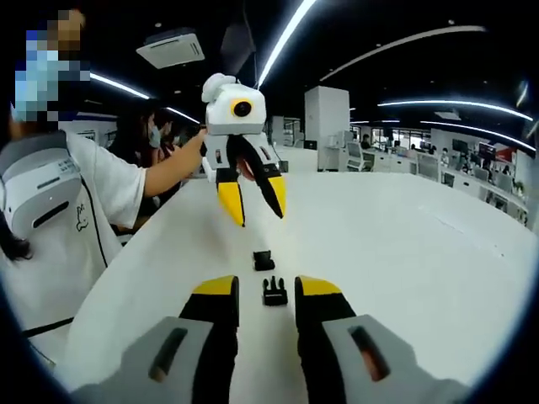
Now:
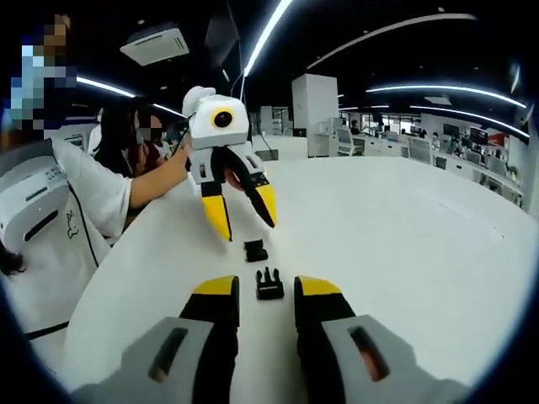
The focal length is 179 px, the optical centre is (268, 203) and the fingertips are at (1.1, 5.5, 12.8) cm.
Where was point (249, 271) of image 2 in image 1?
[256, 279]
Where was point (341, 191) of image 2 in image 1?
[347, 206]
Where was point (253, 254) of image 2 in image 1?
[261, 264]
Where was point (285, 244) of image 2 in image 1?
[290, 249]
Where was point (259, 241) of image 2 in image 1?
[267, 251]
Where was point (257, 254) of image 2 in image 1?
[264, 264]
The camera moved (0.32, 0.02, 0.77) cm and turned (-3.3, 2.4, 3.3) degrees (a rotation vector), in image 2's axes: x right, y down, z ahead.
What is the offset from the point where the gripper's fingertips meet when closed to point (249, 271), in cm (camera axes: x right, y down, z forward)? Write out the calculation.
Match in image 1: (256, 279)
Lens distortion: small
Corrected for the turn = (256, 279) rotated by (3.3, -2.4, -3.3) degrees = (253, 268)
Parallax in x = 253 - 249 = 4 px, too small to triangulate
Depth ≈ 15.4 cm
Right of the camera ≈ -1.7 cm
Down from the camera ≈ 6.3 cm
From the fingertips = (right, down, depth) - fingertips = (-1.7, 6.3, 15.4) - (1.1, 5.5, 12.8) = (-2.8, 0.8, 2.6) cm
Between the fingers? no
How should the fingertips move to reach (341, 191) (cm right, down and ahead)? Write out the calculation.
Match in image 1: (347, 206)
Lens distortion: small
Corrected for the turn = (347, 206) rotated by (3.3, -2.4, -3.3) degrees = (338, 191)
Parallax in x = 338 - 341 = -3 px, too small to triangulate
Depth ≈ 33.0 cm
Right of the camera ≈ 14.4 cm
Down from the camera ≈ -2.3 cm
From the fingertips = (right, down, depth) - fingertips = (14.4, -2.3, 33.0) - (1.1, 5.5, 12.8) = (13.3, -7.8, 20.2) cm
Between the fingers? no
